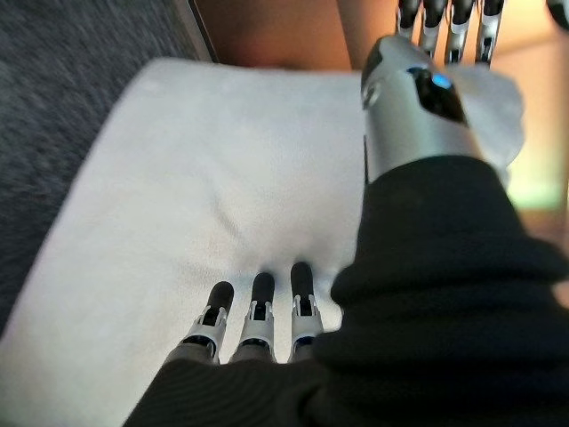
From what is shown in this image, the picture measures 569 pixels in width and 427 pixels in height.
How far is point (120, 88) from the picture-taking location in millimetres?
299

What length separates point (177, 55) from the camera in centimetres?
36.2

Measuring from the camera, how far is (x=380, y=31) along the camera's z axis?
0.606 m

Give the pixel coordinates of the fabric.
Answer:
[221, 195]
